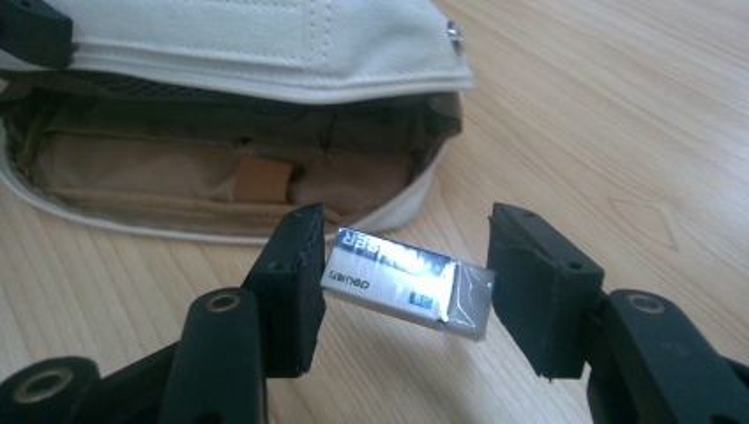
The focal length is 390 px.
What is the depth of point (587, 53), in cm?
21.5
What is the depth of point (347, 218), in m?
0.16
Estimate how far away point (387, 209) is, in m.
0.16
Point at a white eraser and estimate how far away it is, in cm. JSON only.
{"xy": [398, 280], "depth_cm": 8.1}
